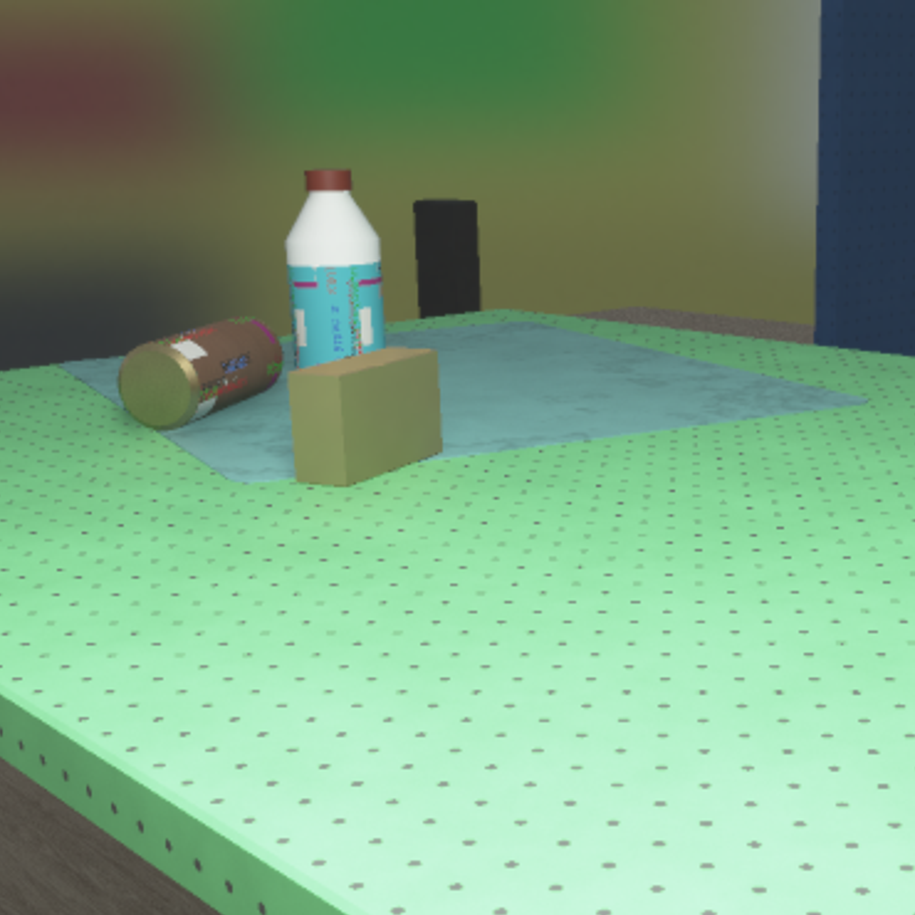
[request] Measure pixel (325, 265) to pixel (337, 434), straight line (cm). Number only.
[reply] 26.7
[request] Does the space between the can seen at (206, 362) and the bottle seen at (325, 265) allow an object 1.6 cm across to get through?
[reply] no
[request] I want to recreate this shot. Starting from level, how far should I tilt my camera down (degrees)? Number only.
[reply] 12
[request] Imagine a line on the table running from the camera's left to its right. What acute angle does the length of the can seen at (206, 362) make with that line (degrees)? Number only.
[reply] 73
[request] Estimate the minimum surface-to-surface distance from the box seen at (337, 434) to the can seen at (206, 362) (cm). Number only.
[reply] 13.6
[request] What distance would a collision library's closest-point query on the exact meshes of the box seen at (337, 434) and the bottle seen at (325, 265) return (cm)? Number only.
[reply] 17.2
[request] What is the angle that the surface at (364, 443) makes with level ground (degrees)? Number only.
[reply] 90
